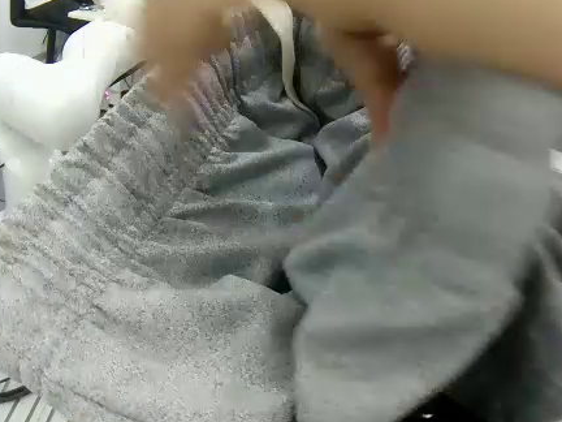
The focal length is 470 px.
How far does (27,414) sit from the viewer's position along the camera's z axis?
0.572 meters

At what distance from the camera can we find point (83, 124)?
63.4 centimetres

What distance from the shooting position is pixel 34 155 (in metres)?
0.661

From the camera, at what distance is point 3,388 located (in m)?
0.590

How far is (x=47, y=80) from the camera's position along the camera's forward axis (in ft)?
1.982

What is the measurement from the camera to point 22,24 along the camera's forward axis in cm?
233.4

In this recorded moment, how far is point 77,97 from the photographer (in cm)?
61.6

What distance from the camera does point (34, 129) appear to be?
0.617m
